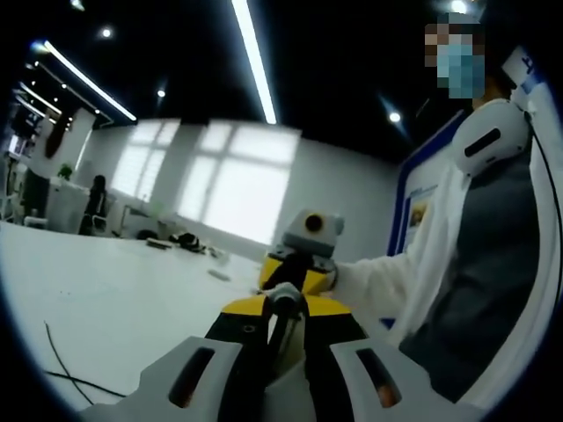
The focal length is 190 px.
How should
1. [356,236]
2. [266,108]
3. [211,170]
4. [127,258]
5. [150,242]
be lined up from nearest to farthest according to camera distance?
[127,258] → [150,242] → [266,108] → [356,236] → [211,170]

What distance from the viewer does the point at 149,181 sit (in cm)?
268.1

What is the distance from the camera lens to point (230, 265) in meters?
1.482

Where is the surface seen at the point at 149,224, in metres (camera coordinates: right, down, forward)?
(-1.285, 0.112, 1.445)

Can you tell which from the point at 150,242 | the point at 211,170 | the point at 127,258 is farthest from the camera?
the point at 211,170

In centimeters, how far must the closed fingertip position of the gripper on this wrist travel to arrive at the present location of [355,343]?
6.6

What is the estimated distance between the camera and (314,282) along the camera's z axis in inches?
6.46

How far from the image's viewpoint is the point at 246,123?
8.921 feet

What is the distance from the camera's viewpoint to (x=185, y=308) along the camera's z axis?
572 mm

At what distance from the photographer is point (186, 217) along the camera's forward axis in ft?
8.433

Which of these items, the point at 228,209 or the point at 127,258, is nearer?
the point at 127,258

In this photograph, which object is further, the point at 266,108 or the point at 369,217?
the point at 369,217

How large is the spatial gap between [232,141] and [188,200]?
3.756ft

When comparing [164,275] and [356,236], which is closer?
[164,275]

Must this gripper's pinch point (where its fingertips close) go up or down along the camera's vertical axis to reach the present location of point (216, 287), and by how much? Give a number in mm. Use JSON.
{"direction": "down", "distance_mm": 349}

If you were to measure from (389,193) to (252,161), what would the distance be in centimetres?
208.8

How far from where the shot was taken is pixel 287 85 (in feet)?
6.618

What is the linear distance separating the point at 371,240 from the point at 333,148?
1438 mm

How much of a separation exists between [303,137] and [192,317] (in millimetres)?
2647

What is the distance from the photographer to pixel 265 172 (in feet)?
8.515

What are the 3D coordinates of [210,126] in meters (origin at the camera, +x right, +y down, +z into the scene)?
(-1.255, -1.481, 2.758)

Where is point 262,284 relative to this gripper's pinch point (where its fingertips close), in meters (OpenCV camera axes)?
(-0.023, 0.006, 0.044)

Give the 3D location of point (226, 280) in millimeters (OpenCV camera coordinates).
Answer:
(-362, 427, 1075)

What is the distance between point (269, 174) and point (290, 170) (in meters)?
0.304

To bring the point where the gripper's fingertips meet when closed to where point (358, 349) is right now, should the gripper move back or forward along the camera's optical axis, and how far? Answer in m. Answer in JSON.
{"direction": "back", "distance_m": 0.065}

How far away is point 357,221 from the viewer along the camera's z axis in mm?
2416

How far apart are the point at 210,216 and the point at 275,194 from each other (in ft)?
3.277
